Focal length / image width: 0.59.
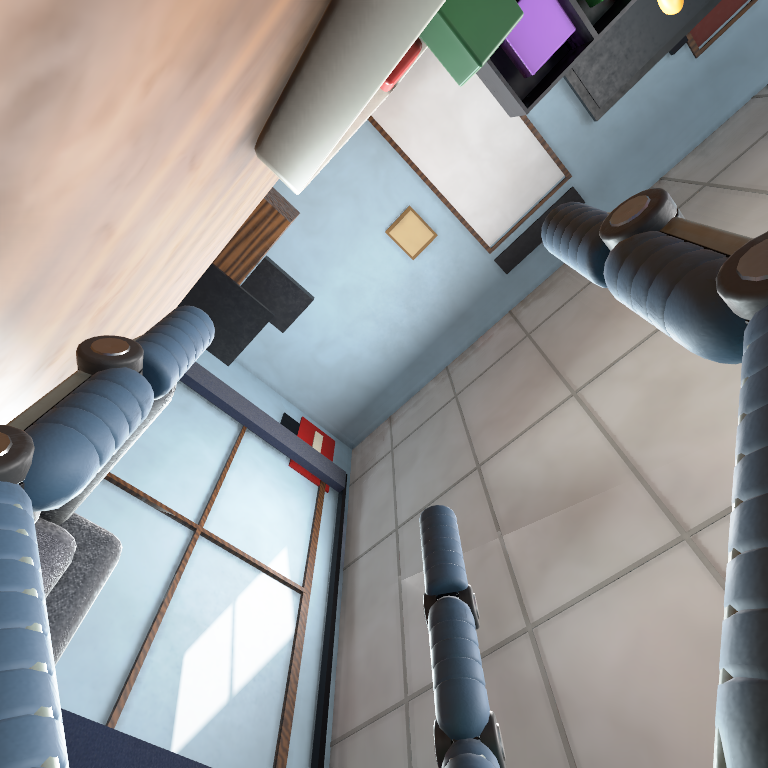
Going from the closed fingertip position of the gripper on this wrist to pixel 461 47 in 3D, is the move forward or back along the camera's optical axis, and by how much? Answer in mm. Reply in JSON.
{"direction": "forward", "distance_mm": 82}

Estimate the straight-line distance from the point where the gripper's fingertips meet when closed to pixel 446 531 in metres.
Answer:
0.067

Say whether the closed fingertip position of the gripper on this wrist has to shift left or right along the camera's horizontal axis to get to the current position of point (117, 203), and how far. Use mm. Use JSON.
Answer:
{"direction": "left", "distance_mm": 89}

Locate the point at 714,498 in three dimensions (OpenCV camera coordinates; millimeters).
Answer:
(1359, 471, 1907)

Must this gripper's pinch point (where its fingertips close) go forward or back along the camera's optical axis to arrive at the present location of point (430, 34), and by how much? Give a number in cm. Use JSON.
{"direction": "forward", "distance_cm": 8.6}

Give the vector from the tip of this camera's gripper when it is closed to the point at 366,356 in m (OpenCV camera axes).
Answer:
(-0.177, -0.267, 4.396)

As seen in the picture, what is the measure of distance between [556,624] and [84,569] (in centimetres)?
190.8

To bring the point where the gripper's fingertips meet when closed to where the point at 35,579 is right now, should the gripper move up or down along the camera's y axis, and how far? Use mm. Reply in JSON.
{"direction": "down", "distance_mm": 33}

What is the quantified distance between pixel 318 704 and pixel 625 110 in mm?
4680

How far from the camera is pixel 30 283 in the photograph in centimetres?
13.4

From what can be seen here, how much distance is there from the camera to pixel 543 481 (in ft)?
8.776

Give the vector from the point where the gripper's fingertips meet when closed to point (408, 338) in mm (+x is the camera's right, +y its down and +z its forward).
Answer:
(232, -436, 4315)

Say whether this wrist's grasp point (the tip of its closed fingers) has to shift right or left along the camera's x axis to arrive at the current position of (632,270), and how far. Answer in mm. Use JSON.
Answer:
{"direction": "right", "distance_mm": 44}

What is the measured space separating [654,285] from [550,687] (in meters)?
2.315

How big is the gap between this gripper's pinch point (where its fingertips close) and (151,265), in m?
0.173

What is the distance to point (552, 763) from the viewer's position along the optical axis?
1.736m

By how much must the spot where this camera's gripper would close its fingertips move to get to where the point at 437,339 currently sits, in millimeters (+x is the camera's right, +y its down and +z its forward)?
(514, -427, 4325)

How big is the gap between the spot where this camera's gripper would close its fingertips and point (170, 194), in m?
0.120

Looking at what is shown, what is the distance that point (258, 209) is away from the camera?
112.54 inches

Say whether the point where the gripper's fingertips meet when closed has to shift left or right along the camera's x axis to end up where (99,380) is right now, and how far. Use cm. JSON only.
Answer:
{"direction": "left", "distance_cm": 7.1}
